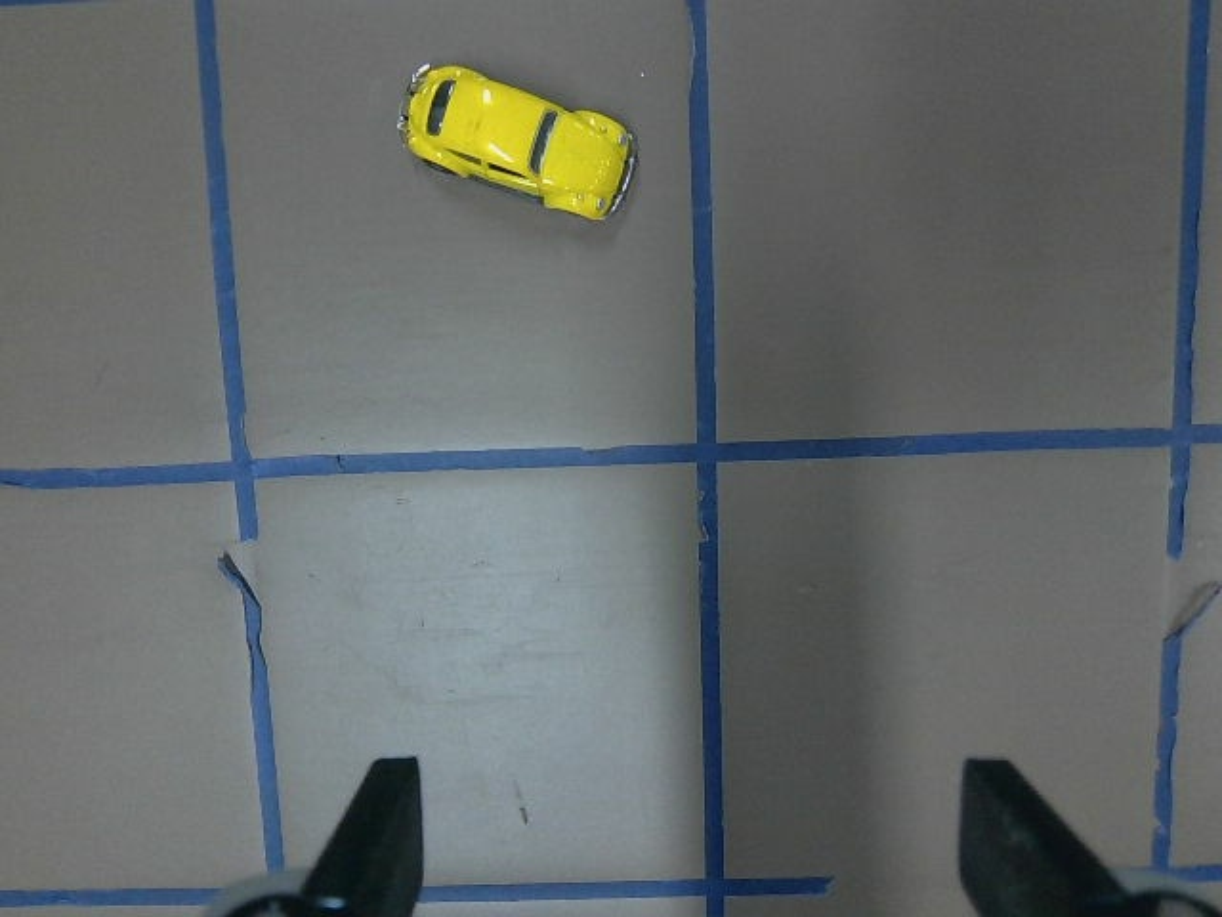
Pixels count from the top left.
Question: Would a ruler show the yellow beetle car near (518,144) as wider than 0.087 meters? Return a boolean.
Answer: False

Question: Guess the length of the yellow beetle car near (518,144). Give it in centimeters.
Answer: 11.4 centimeters.

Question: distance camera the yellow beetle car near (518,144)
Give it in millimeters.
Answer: 414 millimeters.

